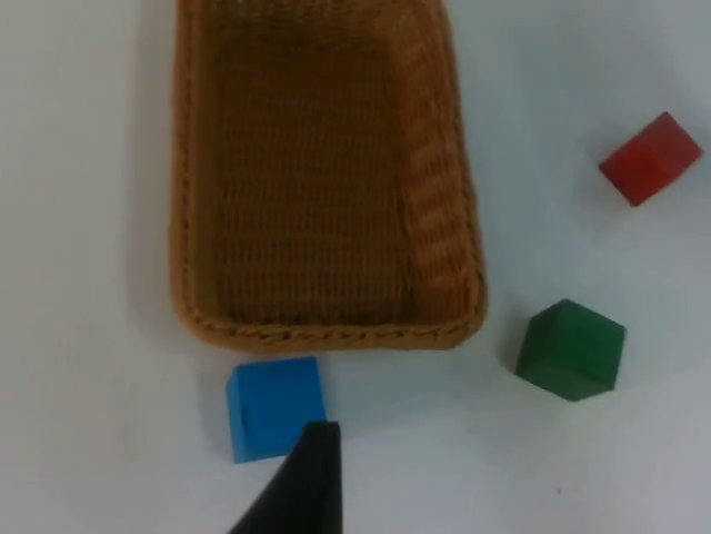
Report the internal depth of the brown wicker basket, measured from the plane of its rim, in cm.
5.7 centimeters
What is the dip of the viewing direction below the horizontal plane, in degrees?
62°
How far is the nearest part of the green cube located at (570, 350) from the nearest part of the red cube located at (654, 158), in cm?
14.5 centimeters
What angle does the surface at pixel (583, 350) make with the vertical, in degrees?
89°
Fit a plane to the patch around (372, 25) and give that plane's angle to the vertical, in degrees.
22°
